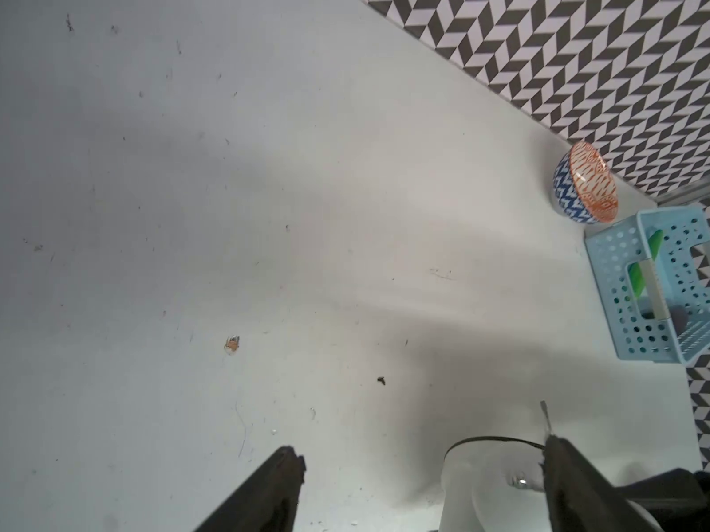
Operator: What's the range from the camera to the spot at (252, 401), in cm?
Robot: Somewhere near 23.5 centimeters.
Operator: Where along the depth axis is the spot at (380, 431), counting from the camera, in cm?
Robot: It's about 26.6 centimeters away.
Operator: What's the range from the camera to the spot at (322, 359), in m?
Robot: About 0.263 meters from the camera.
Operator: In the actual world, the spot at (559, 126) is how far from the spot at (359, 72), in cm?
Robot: Close to 39.8 centimeters.
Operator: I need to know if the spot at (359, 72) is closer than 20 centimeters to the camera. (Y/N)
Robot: N.
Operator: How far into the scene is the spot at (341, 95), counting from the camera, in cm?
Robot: 34.8 centimeters or so.
